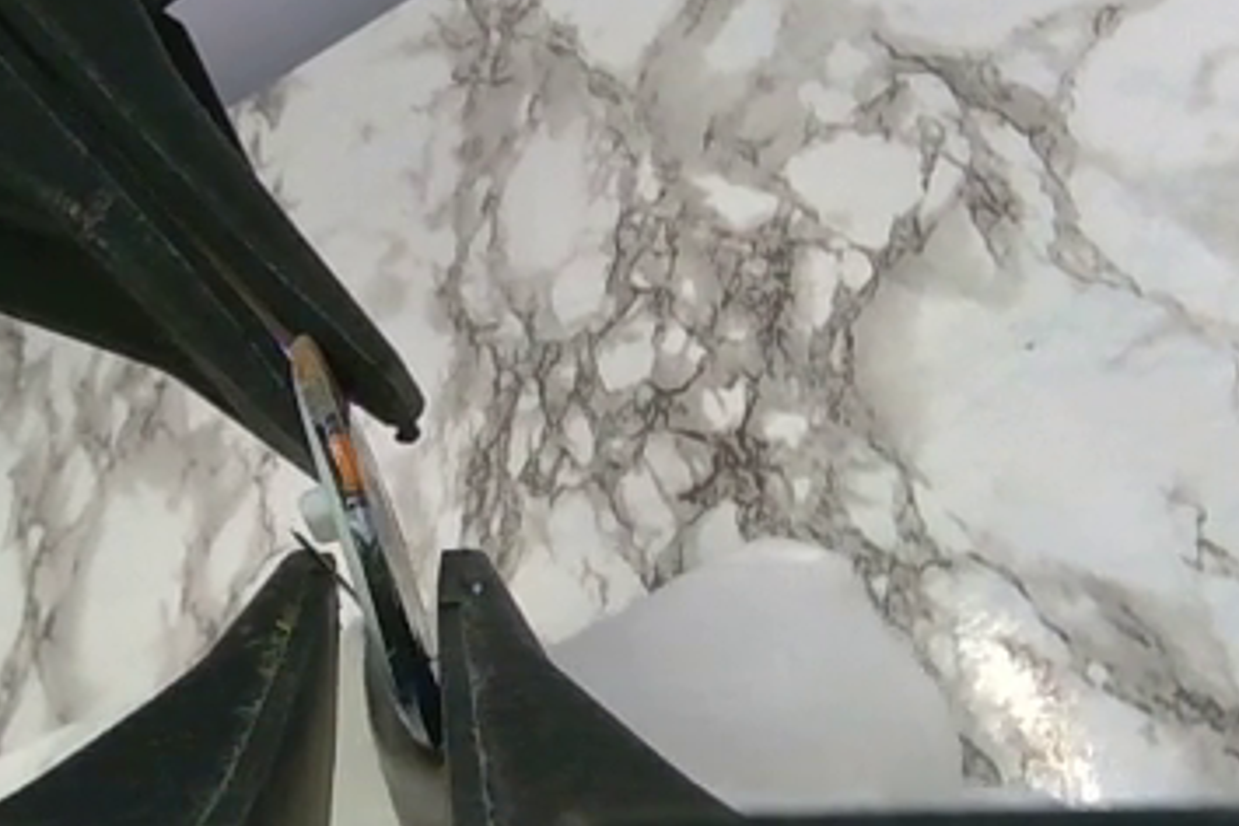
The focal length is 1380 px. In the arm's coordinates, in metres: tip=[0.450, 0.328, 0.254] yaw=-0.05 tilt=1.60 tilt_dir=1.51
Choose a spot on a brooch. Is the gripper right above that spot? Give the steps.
Brooch: pixel (355, 498)
Going straight down, the gripper lands at: (387, 580)
Offset right in the picture ≈ 0.004 m
Offset up in the picture ≈ 0.001 m
Picture right, in the arm's axes = (cos(yaw), sin(yaw)) = (cos(-0.05), sin(-0.05)) = (0.999, -0.050)
Picture up, in the arm's axes = (-sin(yaw), cos(yaw)) = (0.050, 0.999)
Move = offset right · picture right + offset up · picture up = 0.004 · (0.999, -0.050) + 0.001 · (0.050, 0.999) = (0.004, 0.001) m
Goal = tip + move = (0.450, 0.328) + (0.004, 0.001) = (0.454, 0.329) m
Length of the move = √(0.004² + 0.001²) = 0.004 m
Lined up (within 0.02 m)? 0.004 < 0.02, so yes
